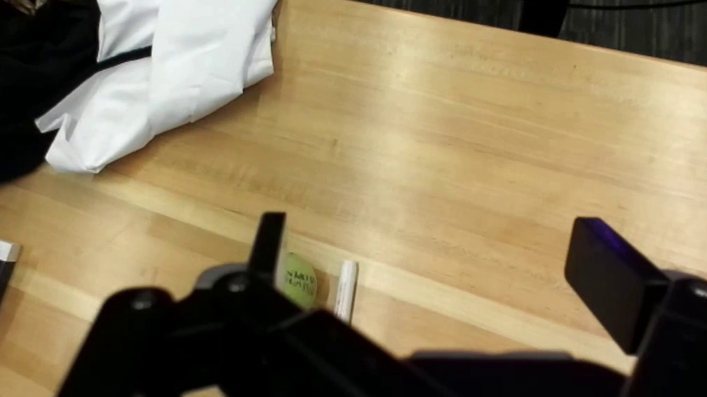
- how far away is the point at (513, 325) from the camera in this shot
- 459 millimeters
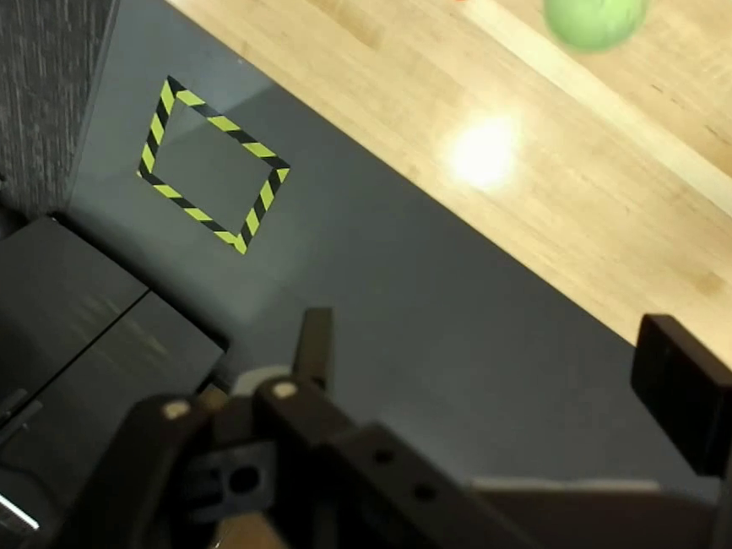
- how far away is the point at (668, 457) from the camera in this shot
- 2032 millimeters
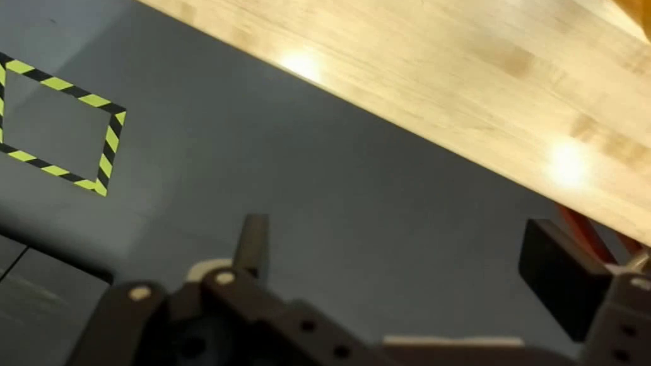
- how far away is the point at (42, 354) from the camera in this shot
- 1761 millimeters
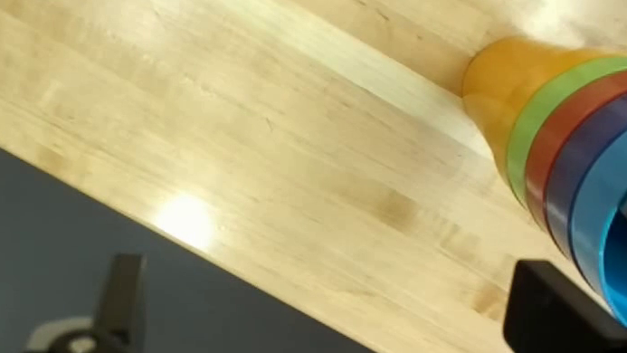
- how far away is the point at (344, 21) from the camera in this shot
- 466 millimeters
